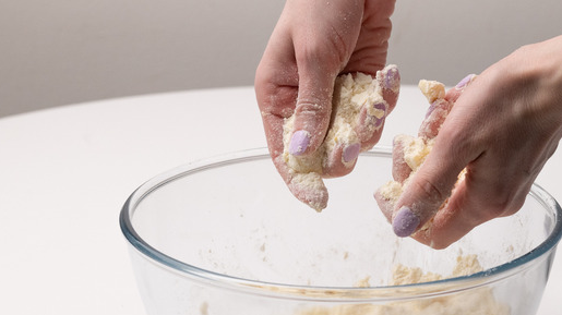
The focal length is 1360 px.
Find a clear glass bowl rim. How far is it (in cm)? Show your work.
Location: (325, 290)
Edge pixels: (119, 221), (554, 247)
Apparent span = √((554 − 119)² + (247 − 221)²) = 436 px
Real span ≈ 23.2 cm
Depth = focal length × real span / apparent span = 1360 × 23.2 / 436 = 72.4 cm
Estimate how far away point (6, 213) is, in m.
1.11
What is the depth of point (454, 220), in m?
0.81
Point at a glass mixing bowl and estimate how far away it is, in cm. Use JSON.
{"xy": [330, 305], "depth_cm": 71.8}
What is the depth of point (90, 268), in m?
1.00
